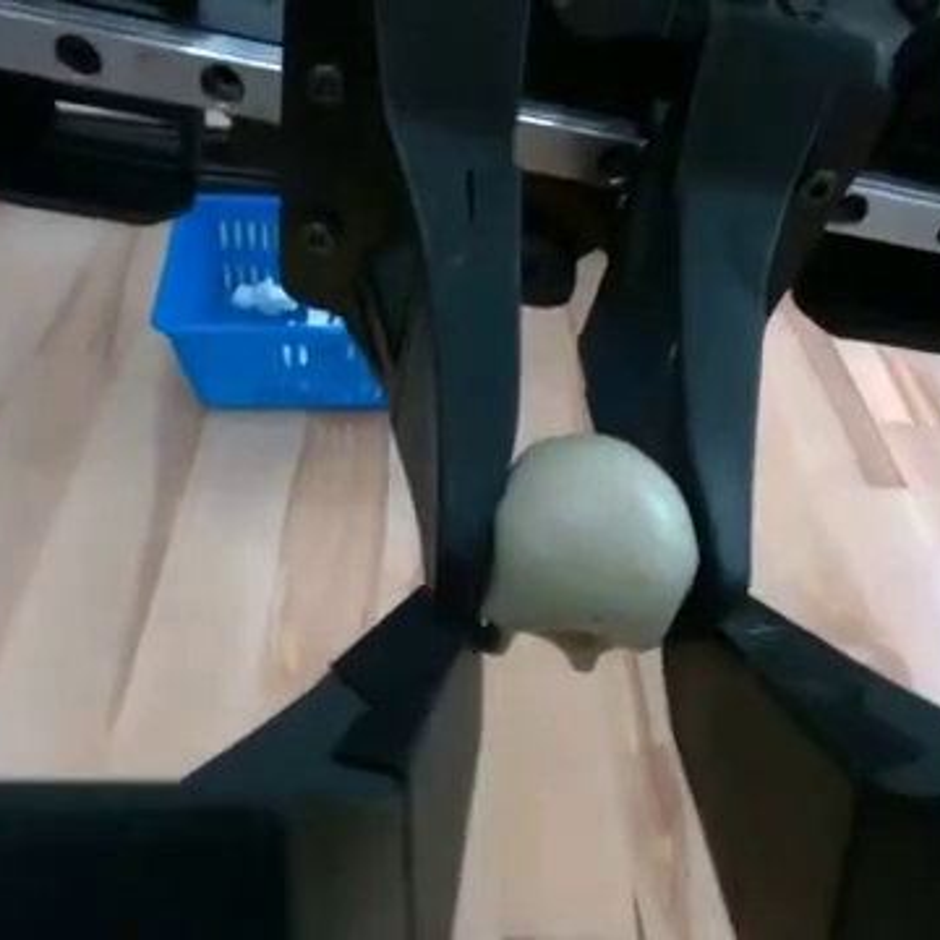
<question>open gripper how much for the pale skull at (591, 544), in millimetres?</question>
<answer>21 millimetres.</answer>
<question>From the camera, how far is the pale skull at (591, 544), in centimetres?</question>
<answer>8 centimetres.</answer>
